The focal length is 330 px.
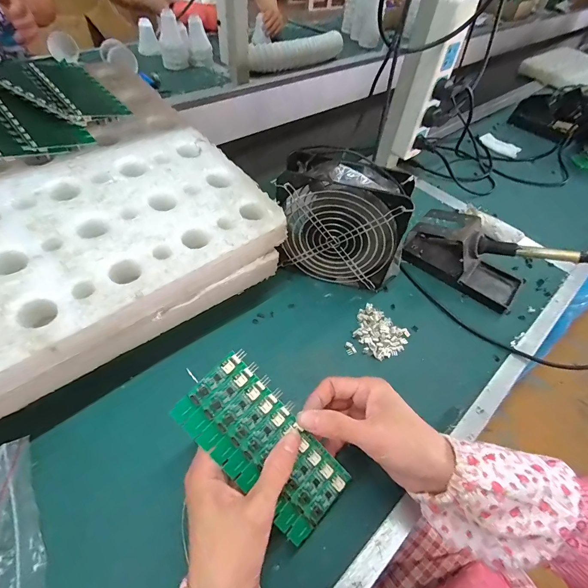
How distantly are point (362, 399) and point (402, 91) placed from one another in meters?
0.528

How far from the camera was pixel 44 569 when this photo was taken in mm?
247

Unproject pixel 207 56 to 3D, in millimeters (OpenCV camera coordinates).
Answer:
(-242, -668, 926)

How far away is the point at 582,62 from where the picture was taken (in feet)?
3.900

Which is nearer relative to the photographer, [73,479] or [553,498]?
[553,498]

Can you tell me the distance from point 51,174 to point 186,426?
0.957 feet

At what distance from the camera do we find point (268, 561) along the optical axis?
26.1cm

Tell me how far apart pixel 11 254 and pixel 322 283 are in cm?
32.6

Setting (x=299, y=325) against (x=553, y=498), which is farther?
(x=299, y=325)

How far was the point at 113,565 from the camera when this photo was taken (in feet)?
0.876

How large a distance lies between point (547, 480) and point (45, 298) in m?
0.411

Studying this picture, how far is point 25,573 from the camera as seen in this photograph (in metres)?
0.244

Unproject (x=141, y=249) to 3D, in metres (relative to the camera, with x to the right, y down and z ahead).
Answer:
(-0.139, -0.041, 0.301)

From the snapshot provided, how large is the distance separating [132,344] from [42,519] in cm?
14.8

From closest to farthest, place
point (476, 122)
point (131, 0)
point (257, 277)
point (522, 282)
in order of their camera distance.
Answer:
1. point (257, 277)
2. point (522, 282)
3. point (476, 122)
4. point (131, 0)

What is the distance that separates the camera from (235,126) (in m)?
0.681

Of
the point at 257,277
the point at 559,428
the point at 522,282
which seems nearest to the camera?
the point at 257,277

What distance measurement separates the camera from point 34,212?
0.304 meters

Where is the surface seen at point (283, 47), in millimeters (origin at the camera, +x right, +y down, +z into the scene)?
(-29, -685, 916)

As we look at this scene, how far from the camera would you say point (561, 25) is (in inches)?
58.25

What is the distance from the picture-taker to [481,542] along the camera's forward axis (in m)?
0.249

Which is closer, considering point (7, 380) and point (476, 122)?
point (7, 380)

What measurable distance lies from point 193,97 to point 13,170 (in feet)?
1.886
